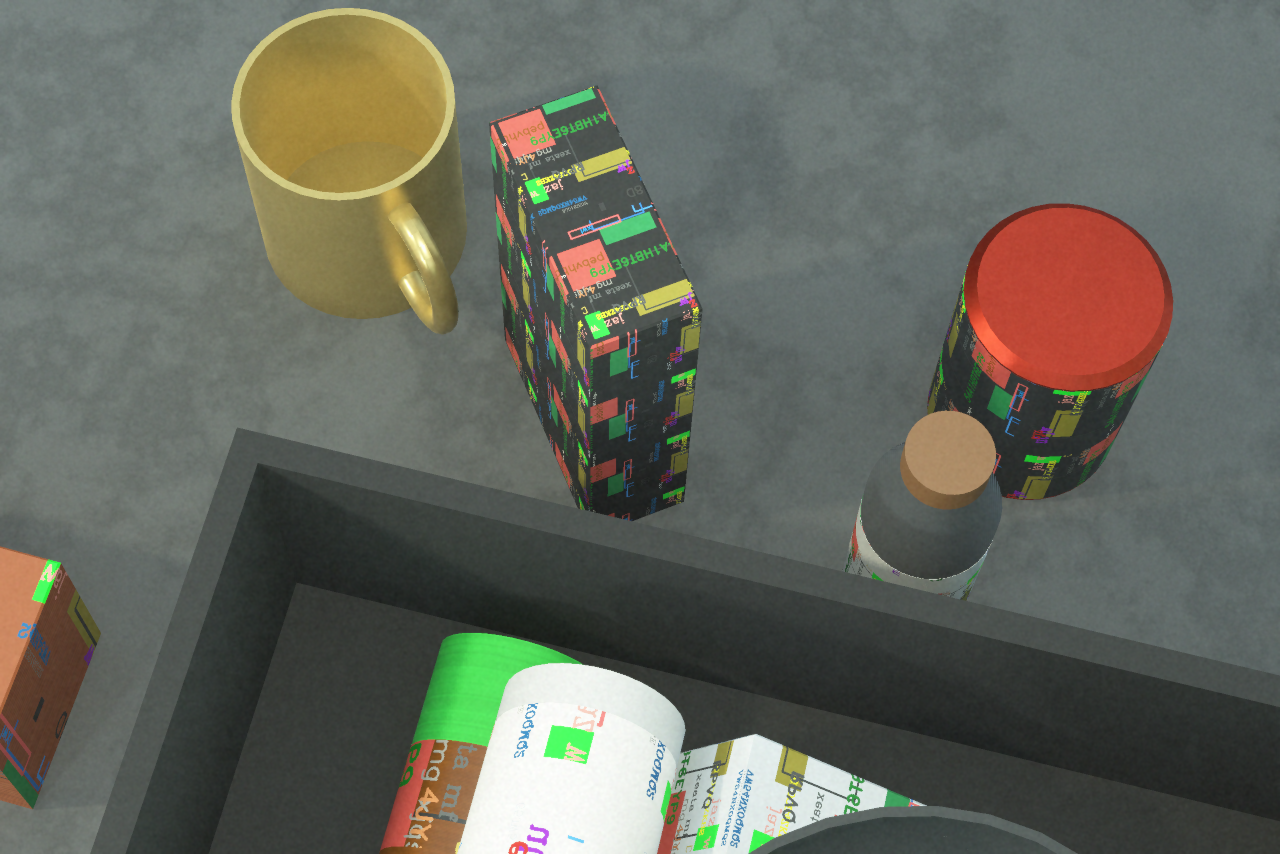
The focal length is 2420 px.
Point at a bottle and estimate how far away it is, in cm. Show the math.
Pixel: (930, 508)
Edges: (867, 482), (1000, 519)
Span in pixels = sqrt((1000 - 867)^2 + (519 - 482)^2) = 138 px
True span: about 4.7 cm
Distance = focal length * true span / span in pixels = 2420 * 4.7 / 138 = 82.4 cm
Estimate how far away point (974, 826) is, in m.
0.70
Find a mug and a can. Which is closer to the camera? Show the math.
Mug: at (355, 135), depth: about 98.7 cm
Can: at (1053, 342), depth: about 84.3 cm
Comparison: 84.3 < 98.7
Answer: can
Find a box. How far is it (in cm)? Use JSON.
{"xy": [595, 306], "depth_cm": 78.0}
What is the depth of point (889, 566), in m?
0.84
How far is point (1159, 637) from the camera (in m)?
0.92
